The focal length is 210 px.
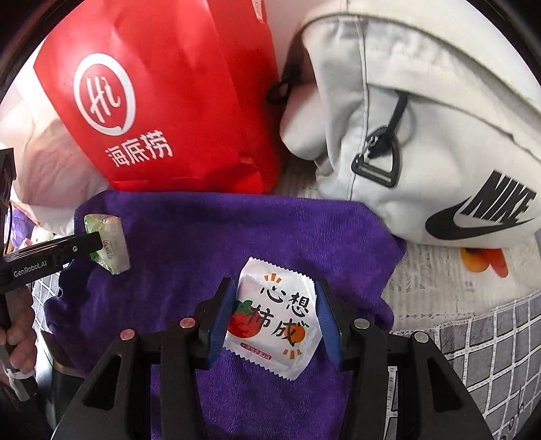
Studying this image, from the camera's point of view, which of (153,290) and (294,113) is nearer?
(294,113)

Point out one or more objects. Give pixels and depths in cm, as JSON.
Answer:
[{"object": "white Nike pouch", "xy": [423, 135], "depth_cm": 9.1}, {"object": "towel", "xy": [203, 244], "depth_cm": 18.3}]

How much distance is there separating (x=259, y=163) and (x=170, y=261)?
122mm

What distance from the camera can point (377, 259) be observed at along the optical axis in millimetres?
117

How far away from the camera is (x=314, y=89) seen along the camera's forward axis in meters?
0.13

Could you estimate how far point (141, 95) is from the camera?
3.99 inches

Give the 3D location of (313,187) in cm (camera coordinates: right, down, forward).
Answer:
(4.0, -4.4, 20.6)

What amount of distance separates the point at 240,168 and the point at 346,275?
0.364ft

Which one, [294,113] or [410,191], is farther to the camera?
[294,113]

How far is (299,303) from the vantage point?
0.361ft

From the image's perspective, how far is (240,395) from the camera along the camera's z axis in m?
0.11

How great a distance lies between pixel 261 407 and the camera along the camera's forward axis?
10.5cm

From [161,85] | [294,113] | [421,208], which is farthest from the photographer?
[294,113]

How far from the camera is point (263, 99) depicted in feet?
0.47

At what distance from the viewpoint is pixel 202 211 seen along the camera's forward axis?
0.593 feet

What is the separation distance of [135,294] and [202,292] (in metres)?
0.08

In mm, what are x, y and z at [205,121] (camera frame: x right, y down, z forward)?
(-47, -74, 122)

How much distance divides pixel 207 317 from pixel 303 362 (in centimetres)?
6.1
